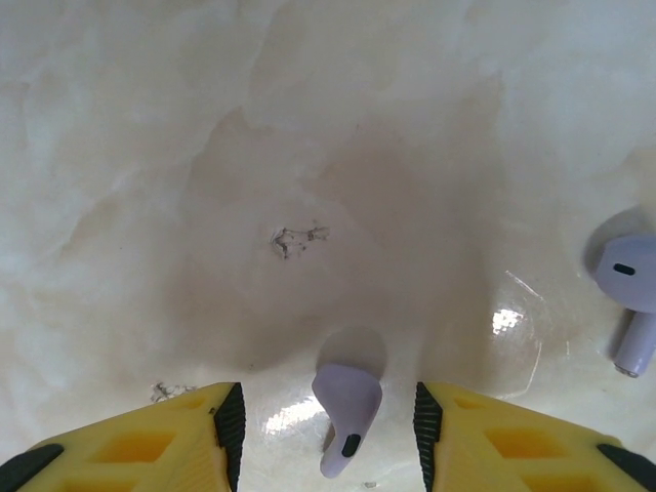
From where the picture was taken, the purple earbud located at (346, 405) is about 0.092 m away.
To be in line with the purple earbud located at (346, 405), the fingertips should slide 0.004 m right.
